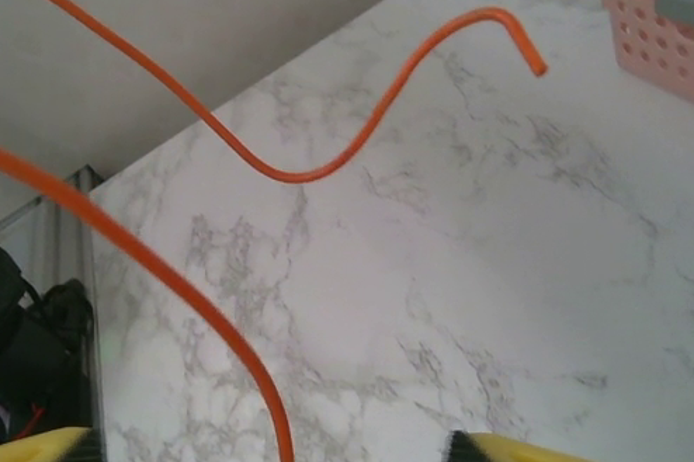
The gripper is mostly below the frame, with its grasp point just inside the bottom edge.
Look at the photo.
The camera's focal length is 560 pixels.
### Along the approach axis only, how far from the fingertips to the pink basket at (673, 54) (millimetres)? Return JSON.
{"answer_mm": 267}

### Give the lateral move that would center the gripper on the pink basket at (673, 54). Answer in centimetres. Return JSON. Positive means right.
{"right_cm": 22.9}

